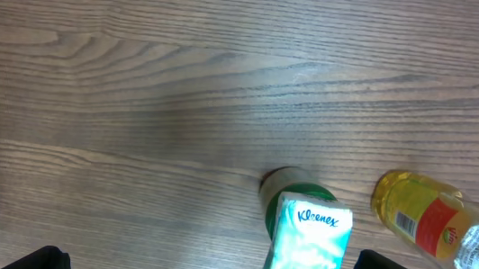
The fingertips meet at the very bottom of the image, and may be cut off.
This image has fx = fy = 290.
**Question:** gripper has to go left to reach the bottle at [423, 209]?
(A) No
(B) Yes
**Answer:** (A)

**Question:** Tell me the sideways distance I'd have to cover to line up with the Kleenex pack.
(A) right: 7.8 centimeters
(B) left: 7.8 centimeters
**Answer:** (A)

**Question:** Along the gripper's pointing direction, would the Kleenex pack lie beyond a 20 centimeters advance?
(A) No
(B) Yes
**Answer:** (A)

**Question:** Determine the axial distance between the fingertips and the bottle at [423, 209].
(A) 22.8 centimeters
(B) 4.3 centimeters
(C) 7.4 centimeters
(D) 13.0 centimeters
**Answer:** (D)

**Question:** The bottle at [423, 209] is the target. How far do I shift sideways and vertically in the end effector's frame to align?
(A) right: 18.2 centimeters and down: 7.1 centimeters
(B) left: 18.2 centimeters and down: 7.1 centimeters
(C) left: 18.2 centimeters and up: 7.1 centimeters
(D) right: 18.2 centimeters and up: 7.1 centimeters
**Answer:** (A)

